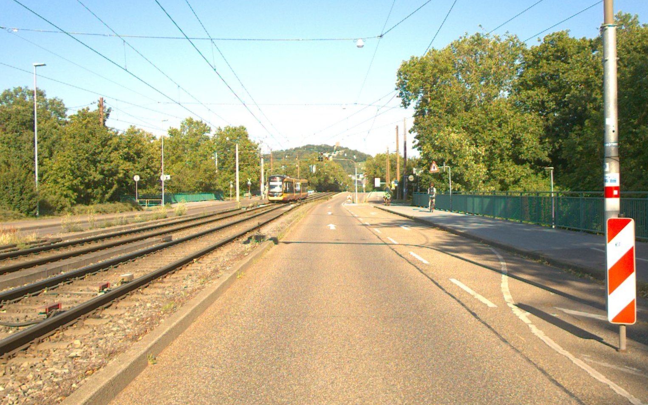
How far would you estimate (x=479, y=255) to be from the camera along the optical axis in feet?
57.7

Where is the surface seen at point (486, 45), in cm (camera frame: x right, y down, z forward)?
(1690, -1560, 7062)

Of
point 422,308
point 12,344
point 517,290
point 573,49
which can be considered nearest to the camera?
point 12,344

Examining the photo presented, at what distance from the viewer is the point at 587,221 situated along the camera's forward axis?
2235cm

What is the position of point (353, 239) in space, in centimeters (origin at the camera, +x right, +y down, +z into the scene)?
(100, 118, 2312)

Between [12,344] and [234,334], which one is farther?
[234,334]

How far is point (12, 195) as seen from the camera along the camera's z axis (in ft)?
128

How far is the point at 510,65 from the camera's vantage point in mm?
71255

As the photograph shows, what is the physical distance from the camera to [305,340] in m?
7.14

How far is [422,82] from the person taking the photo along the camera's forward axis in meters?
74.3

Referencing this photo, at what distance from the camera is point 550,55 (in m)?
68.0

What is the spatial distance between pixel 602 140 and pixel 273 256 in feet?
50.2

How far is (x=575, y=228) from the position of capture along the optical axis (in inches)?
950

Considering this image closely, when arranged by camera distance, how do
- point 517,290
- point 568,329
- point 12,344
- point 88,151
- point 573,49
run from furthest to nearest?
point 573,49 → point 88,151 → point 517,290 → point 568,329 → point 12,344

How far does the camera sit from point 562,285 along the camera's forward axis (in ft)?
38.4

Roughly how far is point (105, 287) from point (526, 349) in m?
6.69

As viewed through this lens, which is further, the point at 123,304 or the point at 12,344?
the point at 123,304

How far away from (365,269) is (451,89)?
5732cm

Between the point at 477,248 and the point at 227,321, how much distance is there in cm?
1295

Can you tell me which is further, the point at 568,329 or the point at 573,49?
the point at 573,49

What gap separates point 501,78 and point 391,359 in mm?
65859

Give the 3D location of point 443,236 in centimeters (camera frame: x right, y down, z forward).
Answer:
(436, 119, 2497)

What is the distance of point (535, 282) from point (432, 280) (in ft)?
6.00
